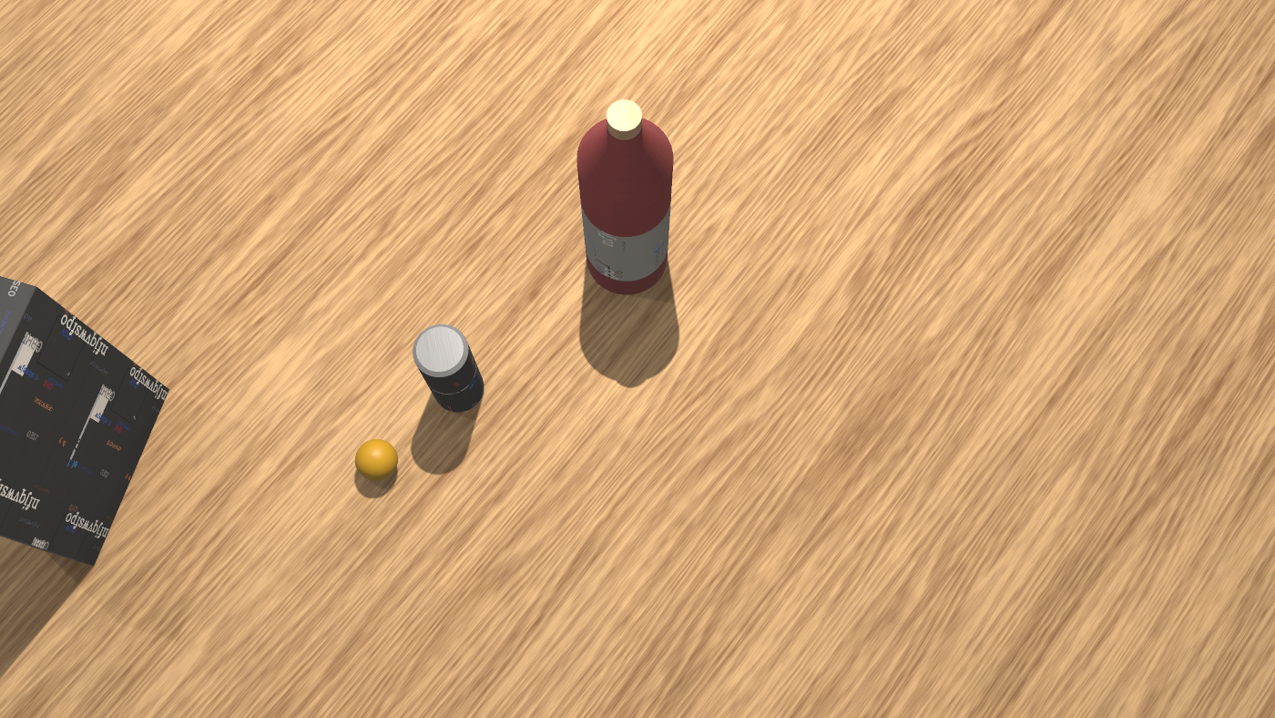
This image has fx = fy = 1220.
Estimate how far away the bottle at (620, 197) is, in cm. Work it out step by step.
Physical span ≈ 8.3 cm
Endpoints: (580, 197), (670, 197)
Span in the image = 670 − 580 = 90 px
Distance = focal length × physical span / span in the image = 1220 × 8.3 / 90 = 112.5 cm
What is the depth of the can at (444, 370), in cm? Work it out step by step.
Physical span ≈ 5.0 cm
Endpoints: (425, 380), (473, 356)
Span in the image = √((473 − 425)² + (380 − 356)²) = 54 px
Distance = focal length × physical span / span in the image = 1220 × 5.0 / 54 = 113.0 cm
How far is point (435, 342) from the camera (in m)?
1.155
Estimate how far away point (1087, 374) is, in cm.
128.6
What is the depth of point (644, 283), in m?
1.294
